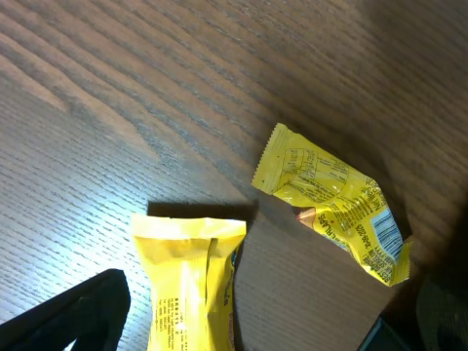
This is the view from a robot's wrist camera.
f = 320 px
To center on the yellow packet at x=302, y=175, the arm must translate right.
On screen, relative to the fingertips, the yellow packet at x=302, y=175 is higher.
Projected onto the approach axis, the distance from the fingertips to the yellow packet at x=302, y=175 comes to 8 cm.
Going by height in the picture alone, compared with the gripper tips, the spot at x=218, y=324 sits lower.
